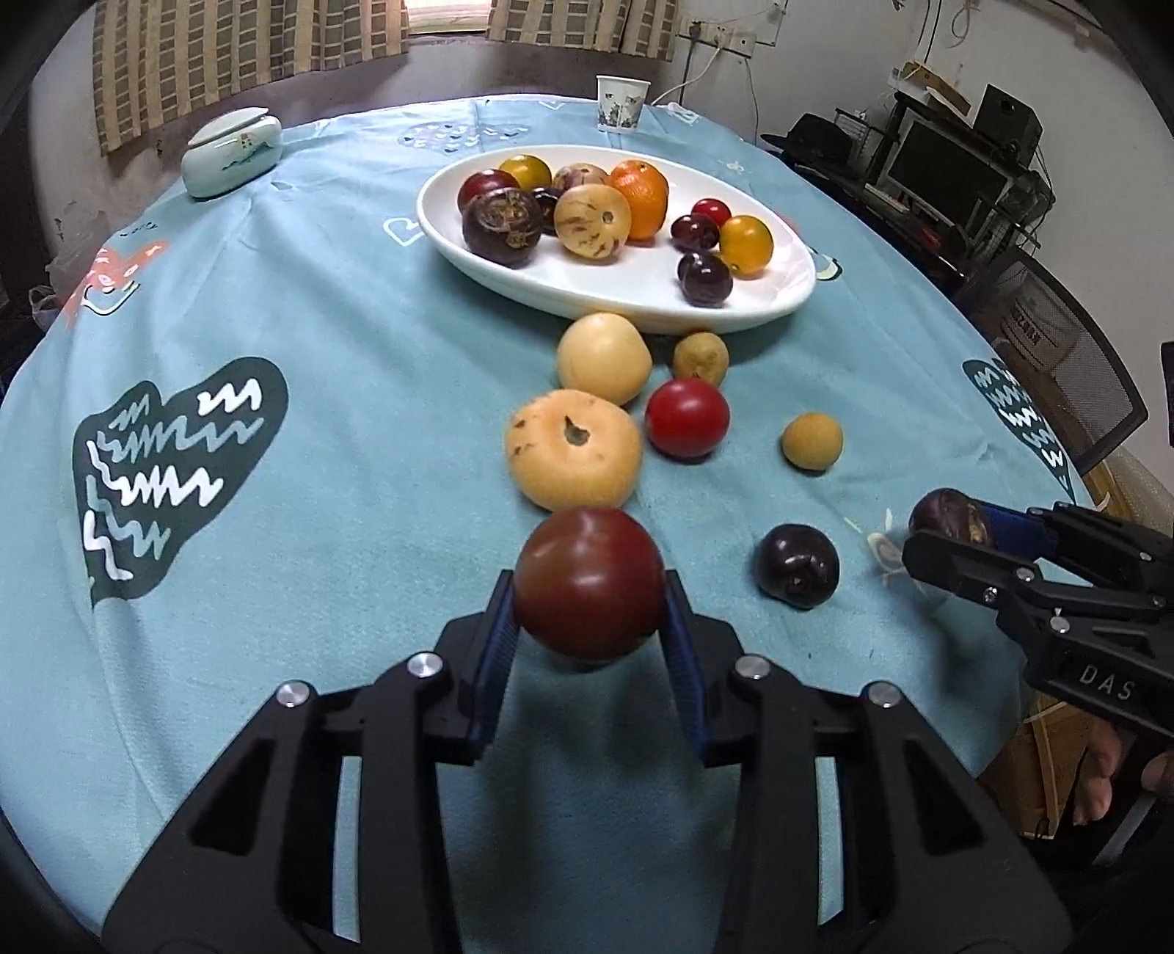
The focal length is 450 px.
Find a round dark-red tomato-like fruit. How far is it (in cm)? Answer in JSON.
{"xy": [687, 415], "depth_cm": 16.1}
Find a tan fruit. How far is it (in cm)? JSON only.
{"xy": [593, 216], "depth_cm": 22.0}
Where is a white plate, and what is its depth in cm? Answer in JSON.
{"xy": [637, 286], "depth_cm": 23.8}
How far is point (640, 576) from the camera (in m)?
0.102
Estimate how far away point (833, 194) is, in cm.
94.8
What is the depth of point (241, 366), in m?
0.174
